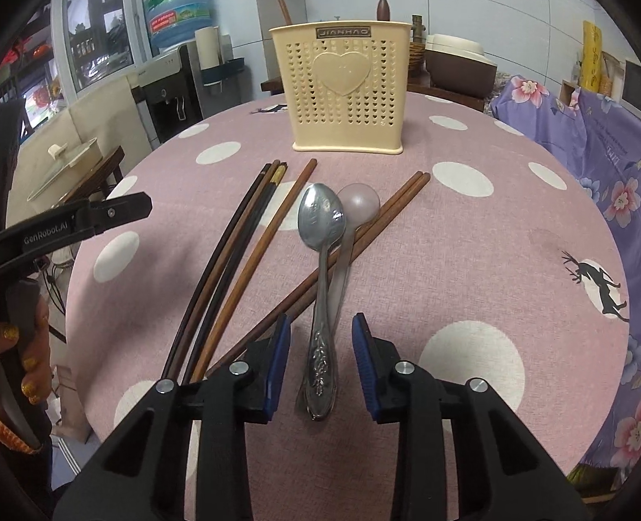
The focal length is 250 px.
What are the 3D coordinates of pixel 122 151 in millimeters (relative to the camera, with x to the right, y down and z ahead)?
(-543, -296, 474)

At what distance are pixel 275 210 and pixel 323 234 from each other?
6.7 cm

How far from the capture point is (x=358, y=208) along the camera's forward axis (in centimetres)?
18.1

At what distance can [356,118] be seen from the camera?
0.24m

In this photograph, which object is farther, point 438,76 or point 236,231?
point 438,76

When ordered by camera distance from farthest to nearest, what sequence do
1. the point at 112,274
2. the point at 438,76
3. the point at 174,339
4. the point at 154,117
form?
the point at 154,117 > the point at 438,76 > the point at 112,274 > the point at 174,339

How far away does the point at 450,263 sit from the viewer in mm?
159

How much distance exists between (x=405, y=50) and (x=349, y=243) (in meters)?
0.20

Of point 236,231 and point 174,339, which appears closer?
point 174,339

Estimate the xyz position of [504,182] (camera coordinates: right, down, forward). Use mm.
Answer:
(213, -89, 222)

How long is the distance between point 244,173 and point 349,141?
12.6 centimetres

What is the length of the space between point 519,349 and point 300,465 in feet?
0.46

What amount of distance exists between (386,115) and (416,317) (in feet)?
0.70

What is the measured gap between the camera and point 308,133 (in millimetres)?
267

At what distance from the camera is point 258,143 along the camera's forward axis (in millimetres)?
318

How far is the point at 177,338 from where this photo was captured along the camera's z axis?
0.14 metres

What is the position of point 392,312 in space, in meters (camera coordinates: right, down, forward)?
(0.042, 0.030, 0.140)

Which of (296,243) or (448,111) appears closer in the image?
(296,243)

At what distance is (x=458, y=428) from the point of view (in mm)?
58

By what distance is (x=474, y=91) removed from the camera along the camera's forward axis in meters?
0.51

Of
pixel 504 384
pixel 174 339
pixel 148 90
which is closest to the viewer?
pixel 504 384

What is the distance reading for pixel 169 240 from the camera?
201 millimetres

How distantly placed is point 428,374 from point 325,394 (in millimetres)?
59
